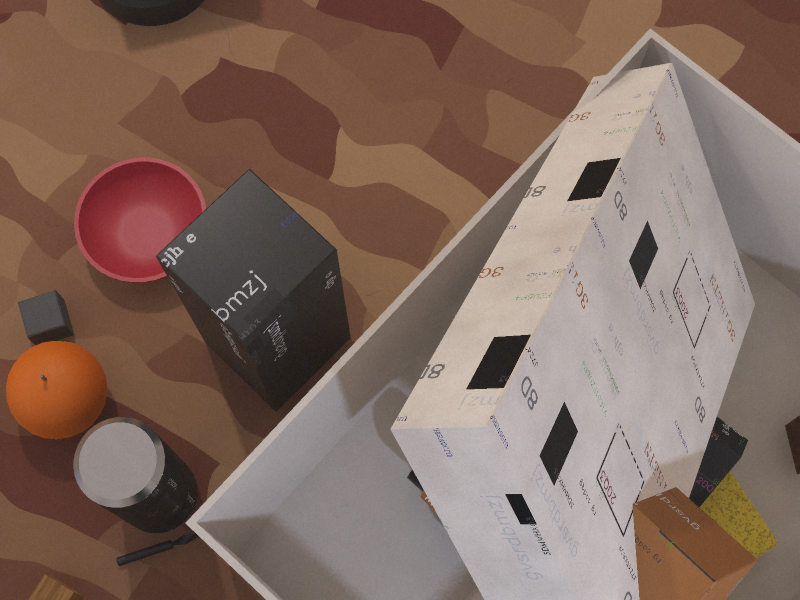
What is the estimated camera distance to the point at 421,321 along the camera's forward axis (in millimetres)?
840

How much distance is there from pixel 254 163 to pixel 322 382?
0.891 feet

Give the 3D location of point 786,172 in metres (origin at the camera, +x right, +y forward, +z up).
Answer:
(0.235, 0.808, 0.078)

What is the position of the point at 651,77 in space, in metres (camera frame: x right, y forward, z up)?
(0.148, 0.781, 0.131)

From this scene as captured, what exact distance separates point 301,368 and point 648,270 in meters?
0.25

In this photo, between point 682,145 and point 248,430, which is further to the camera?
point 248,430

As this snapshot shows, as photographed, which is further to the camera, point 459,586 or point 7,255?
point 7,255

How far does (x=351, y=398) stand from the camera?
0.83m

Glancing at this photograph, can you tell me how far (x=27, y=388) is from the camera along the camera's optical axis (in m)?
0.85

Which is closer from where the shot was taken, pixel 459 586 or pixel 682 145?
pixel 682 145

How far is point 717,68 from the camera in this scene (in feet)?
3.22

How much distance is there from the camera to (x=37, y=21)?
39.18 inches

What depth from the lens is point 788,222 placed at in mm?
855

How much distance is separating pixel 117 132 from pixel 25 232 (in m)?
0.10

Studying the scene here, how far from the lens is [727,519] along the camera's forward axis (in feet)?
2.78

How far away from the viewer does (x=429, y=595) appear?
0.87 meters

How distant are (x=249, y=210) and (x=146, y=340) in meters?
0.22
